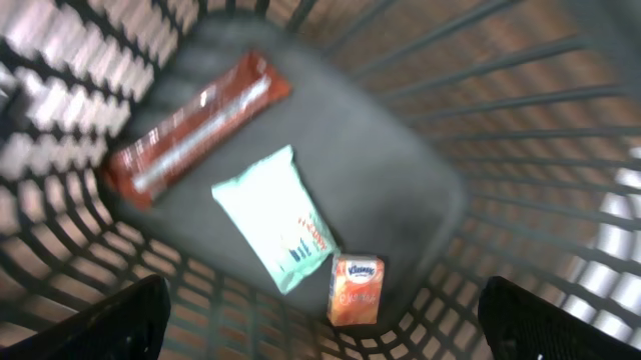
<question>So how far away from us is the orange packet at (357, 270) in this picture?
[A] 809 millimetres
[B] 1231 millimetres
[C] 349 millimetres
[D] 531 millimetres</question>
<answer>C</answer>
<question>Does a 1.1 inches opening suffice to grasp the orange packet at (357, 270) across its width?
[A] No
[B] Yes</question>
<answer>A</answer>
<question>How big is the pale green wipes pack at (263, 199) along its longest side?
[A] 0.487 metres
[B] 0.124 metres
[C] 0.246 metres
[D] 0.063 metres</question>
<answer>B</answer>
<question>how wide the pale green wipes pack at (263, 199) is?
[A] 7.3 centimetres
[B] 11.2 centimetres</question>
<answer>A</answer>
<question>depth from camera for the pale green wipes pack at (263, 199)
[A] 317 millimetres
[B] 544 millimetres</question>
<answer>A</answer>
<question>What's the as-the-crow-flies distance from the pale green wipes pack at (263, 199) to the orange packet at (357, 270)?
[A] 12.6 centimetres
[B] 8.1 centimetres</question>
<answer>A</answer>
